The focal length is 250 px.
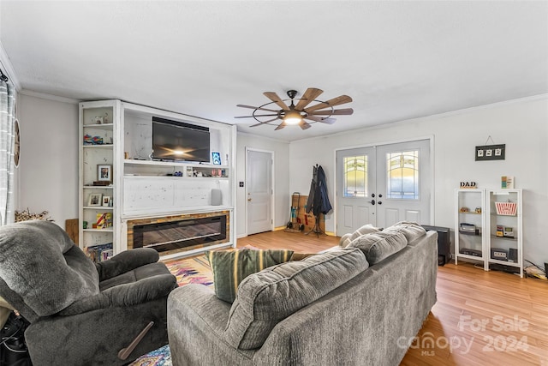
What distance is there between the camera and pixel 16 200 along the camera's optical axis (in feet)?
9.92

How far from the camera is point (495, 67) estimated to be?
244 cm

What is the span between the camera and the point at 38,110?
3244mm

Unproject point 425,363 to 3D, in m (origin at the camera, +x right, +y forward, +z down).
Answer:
(1.06, 1.72, 1.26)

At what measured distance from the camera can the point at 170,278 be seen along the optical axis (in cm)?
170

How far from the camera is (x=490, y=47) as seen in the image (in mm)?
2082

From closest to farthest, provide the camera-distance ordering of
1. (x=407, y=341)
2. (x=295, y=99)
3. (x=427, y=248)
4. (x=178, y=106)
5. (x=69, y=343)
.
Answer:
(x=69, y=343) < (x=407, y=341) < (x=427, y=248) < (x=295, y=99) < (x=178, y=106)

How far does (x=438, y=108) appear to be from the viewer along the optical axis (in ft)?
12.3

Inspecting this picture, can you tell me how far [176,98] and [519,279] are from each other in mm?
5064

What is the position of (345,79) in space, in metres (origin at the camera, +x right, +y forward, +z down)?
(0.78, 2.71, -1.14)

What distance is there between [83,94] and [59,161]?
0.98 m

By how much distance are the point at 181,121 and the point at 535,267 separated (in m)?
5.56

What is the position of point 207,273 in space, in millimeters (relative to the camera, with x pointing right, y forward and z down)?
(-919, 3420, 1245)

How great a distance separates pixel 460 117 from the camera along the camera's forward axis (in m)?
3.88

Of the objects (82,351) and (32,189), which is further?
(32,189)

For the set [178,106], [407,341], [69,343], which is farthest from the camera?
[178,106]

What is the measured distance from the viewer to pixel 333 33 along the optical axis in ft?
6.21

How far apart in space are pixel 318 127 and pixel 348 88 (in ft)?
6.39

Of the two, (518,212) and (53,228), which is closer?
(53,228)

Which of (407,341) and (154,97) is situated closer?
(407,341)

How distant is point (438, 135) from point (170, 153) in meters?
4.45

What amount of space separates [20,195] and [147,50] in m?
2.66

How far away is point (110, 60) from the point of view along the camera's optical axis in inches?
91.4
